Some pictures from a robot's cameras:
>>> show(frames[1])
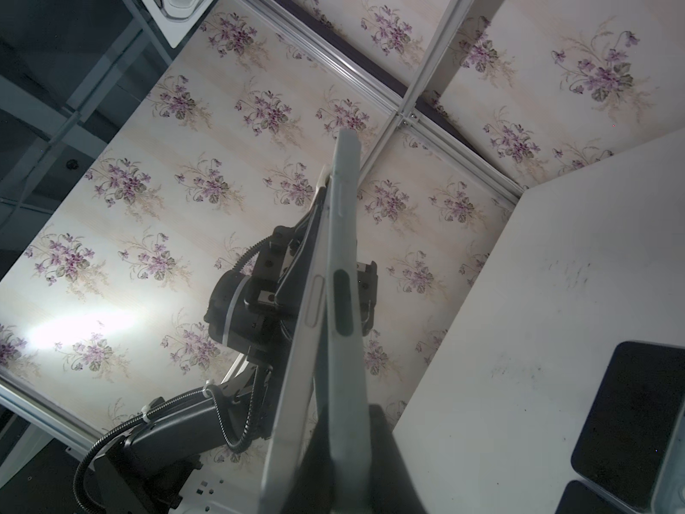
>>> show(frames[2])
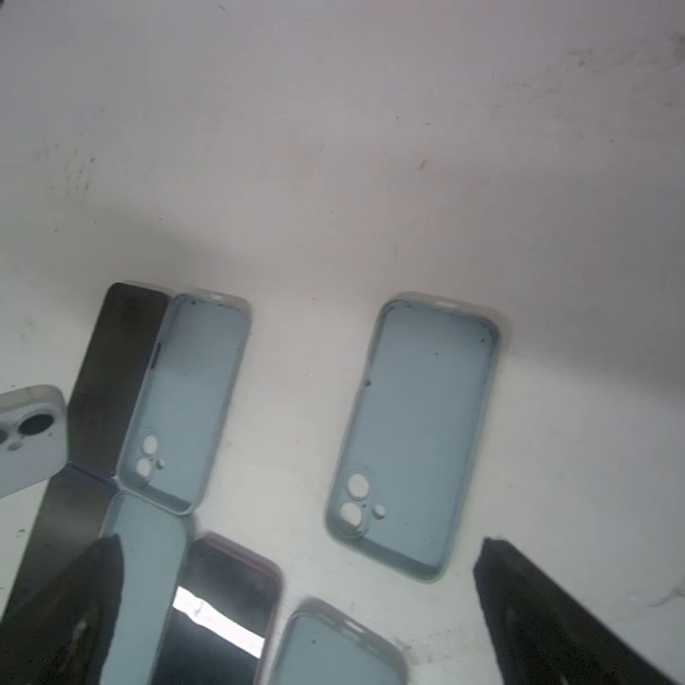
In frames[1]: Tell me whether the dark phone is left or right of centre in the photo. Right
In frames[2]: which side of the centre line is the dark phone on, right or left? Left
